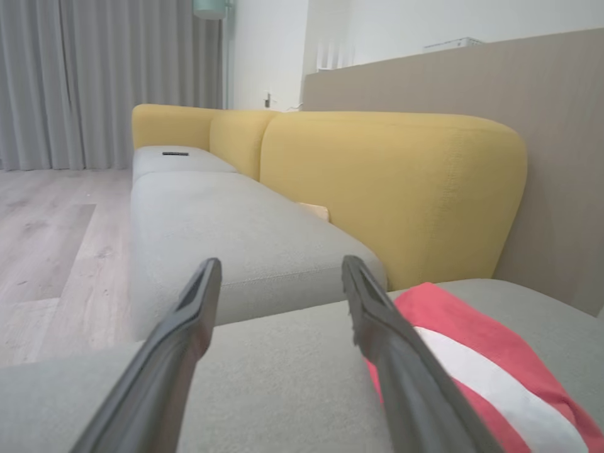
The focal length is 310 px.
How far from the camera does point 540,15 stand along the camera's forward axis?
3.280 feet

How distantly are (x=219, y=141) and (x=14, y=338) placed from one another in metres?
1.839

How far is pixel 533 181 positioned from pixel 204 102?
10.823 feet

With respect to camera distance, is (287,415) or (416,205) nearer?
(287,415)

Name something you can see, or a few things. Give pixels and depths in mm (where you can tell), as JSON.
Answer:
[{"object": "folded red garment", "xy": [480, 352]}, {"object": "yellow backrest", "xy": [392, 183], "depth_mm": 801}]

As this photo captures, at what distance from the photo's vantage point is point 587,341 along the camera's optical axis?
44.0cm

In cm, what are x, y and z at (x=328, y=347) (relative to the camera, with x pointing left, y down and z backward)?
(-3.1, 14.4, -36.0)

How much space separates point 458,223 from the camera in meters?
0.722

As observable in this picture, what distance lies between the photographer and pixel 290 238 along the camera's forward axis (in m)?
0.737

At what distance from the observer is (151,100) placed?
3.115 meters

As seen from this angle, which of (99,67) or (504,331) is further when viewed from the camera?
(99,67)

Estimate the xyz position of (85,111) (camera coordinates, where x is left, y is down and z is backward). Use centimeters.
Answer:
(211.3, -113.2, -286.3)

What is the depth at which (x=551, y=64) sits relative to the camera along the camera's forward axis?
76.0cm

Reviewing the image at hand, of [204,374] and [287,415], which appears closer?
[287,415]

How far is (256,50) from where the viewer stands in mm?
2393

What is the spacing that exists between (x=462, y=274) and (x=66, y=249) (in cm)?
155.5

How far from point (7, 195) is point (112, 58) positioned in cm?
167.6

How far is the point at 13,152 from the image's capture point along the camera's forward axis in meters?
2.651
